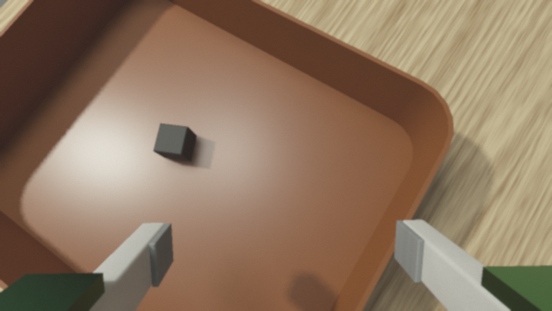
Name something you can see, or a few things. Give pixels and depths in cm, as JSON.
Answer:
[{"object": "cube", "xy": [175, 142], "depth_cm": 21.4}, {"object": "bin", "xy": [255, 173], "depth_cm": 22.5}]

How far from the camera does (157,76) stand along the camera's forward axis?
251 mm

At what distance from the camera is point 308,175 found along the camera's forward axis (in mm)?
222

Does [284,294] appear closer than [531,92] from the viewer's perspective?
Yes

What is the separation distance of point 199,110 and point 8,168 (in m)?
0.15

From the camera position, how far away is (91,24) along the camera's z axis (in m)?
0.26

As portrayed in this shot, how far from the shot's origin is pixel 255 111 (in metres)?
0.24

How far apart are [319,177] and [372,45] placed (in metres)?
0.12

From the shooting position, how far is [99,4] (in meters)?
0.25

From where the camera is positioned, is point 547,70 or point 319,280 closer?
point 319,280

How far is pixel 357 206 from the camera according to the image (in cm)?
21.4

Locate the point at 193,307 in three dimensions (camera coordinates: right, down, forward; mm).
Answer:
(-54, 100, 206)

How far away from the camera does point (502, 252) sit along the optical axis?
0.20m

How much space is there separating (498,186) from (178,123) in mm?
232

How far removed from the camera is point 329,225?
0.21 metres

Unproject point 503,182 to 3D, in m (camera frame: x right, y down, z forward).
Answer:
(0.155, 0.019, 0.214)

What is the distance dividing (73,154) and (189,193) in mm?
97

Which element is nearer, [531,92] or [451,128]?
[451,128]
